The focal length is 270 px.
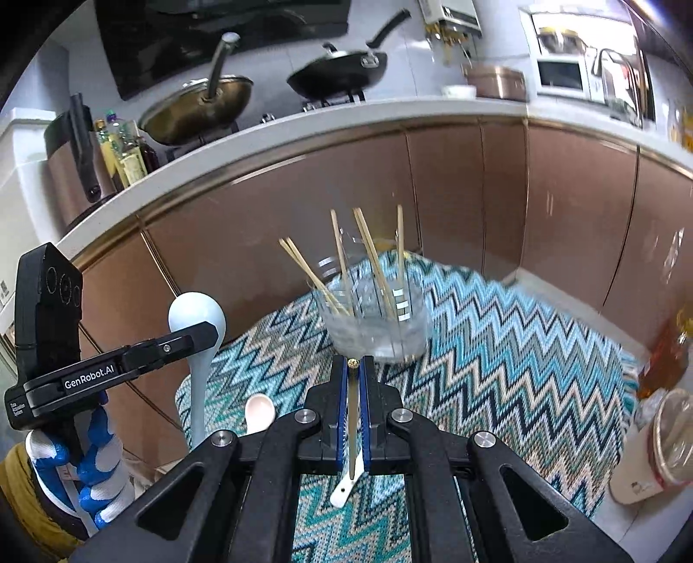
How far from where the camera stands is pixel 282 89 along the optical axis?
77.9 centimetres

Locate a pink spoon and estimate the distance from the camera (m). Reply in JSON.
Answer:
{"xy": [260, 414], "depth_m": 0.327}

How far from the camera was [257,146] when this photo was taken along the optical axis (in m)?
0.393

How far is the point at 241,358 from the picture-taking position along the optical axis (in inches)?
17.33

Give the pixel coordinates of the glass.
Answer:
(377, 329)

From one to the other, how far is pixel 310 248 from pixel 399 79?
1040 mm

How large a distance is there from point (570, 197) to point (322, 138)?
2.854 ft

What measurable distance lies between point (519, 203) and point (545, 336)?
0.751 metres

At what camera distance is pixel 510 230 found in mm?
893

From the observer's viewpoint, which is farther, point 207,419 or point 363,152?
point 363,152

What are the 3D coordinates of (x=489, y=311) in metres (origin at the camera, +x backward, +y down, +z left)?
(-0.407, 0.028, -0.230)

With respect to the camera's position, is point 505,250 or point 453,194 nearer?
point 453,194

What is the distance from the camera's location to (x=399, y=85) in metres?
0.956

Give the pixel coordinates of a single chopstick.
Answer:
[353,416]

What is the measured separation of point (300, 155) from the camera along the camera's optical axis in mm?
443

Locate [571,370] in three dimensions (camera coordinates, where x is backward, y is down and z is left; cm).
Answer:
(-27.6, 10.8, -31.4)

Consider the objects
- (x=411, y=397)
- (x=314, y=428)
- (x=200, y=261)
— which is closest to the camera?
(x=314, y=428)

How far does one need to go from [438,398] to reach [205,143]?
0.795 metres

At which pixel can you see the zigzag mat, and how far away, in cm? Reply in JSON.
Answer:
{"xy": [498, 347], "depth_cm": 35.0}

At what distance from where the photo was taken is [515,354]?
1.085 feet

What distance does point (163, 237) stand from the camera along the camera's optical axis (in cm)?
38.7
